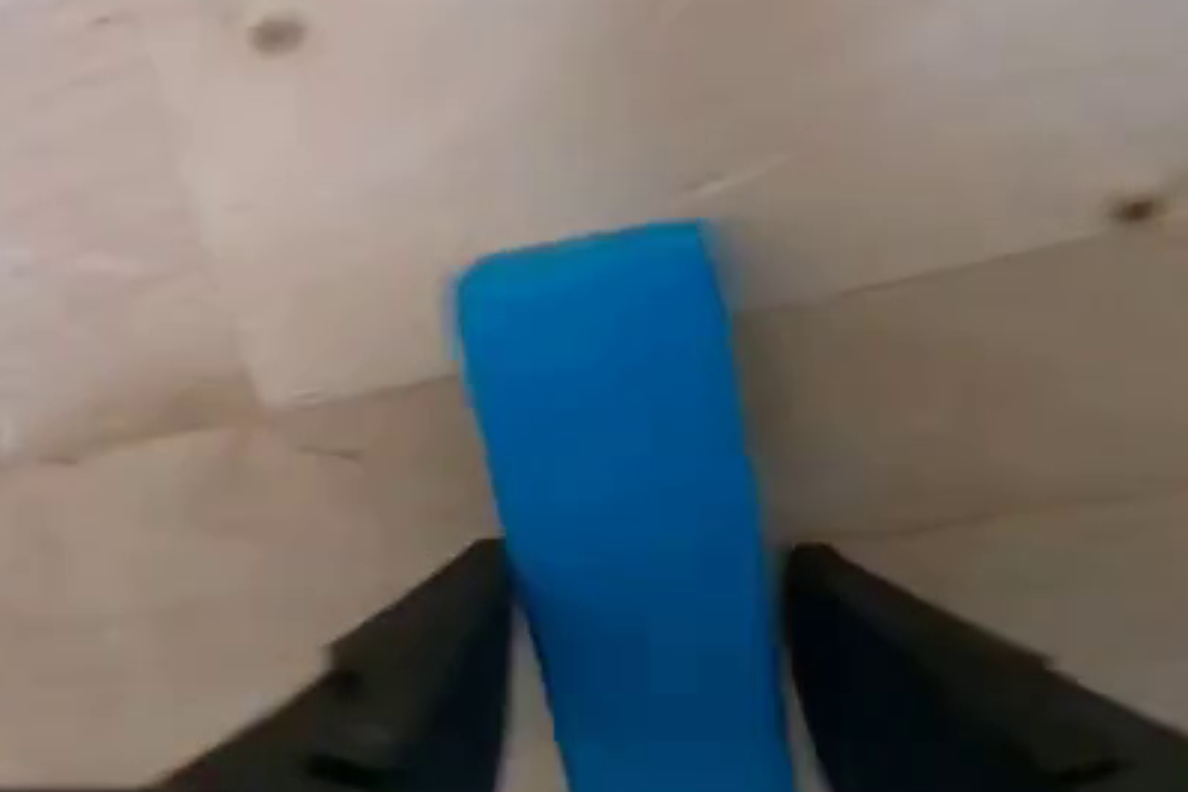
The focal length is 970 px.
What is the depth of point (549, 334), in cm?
8.2
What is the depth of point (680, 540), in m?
0.087
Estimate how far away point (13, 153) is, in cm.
9.5
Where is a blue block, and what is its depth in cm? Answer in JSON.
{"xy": [596, 358], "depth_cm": 8.2}
